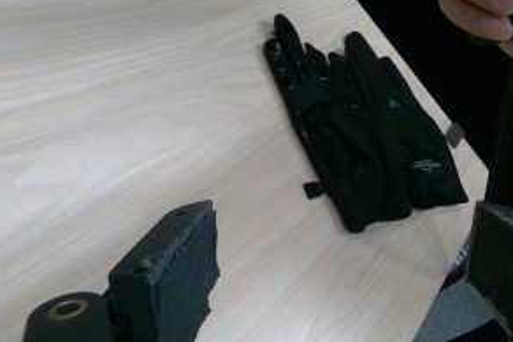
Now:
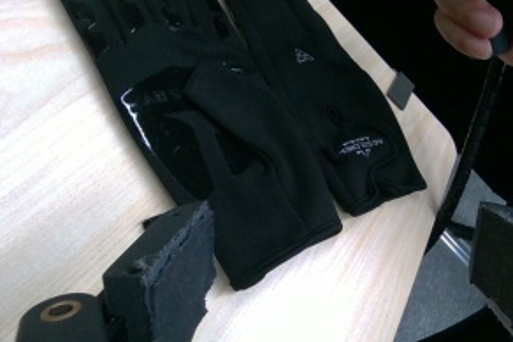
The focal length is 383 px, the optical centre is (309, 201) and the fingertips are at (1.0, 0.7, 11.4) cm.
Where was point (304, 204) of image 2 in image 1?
[391, 192]
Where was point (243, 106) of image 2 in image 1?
[358, 128]
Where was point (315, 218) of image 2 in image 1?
[396, 202]
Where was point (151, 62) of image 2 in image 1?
[312, 97]
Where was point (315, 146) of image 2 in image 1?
[398, 160]
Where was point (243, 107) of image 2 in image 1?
[358, 130]
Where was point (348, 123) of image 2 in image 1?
[418, 149]
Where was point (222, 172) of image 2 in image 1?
[345, 166]
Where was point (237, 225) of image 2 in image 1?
[354, 195]
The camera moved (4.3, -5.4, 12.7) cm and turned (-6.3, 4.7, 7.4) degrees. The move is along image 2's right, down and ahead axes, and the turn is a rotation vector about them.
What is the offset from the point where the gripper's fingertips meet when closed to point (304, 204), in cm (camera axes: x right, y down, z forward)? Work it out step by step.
In image 1: (391, 192)
Lens distortion: small
Without the rotation = (391, 192) rotated by (6.3, -4.7, -7.4) degrees = (355, 142)
Parallax in y = 142 - 204 = -62 px
Pixels from centre = 142 - 201 = -59 px
Depth = (focal length * move down - pixels from centre * move ahead) / parallax = (383 * (-5.4) - (-59) * 12.7) / (-62) = (-2068.2 - (-749.3)) / (-62) = -1318.9 / (-62) = 21.3 cm
Right of the camera = (x - centre x) * depth / focal length = (304 - 309) * 21.3 / 383 = -0.3 cm
Down from the camera = (y - centre y) * depth / focal length = (204 - 201) * 21.3 / 383 = 0.2 cm
From the fingertips = (right, down, depth) - fingertips = (-0.3, 0.2, 21.3) - (1.0, 0.7, 11.4) = (-1.3, -0.5, 9.9) cm
Between the fingers? no
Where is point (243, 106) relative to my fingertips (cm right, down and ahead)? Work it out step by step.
In image 1: (358, 128)
Lens distortion: small
Without the rotation = (358, 128) rotated by (6.3, -4.7, -7.4) degrees = (315, 80)
Parallax in x = 315 - 243 = 72 px
Pixels from centre = 315 - 309 = 6 px
Depth = (focal length * move right - pixels from centre * move ahead) / parallax = (383 * 4.3 - 6 * 12.7) / 72 = (1646.9 - 76.2) / 72 = 1570.7 / 72 = 21.8 cm
Right of the camera = (x - centre x) * depth / focal length = (243 - 309) * 21.8 / 383 = -3.8 cm
Down from the camera = (y - centre y) * depth / focal length = (106 - 201) * 21.8 / 383 = -5.4 cm
From the fingertips = (right, down, depth) - fingertips = (-3.8, -5.4, 21.8) - (1.0, 0.7, 11.4) = (-4.8, -6.1, 10.4) cm
Between the fingers? no
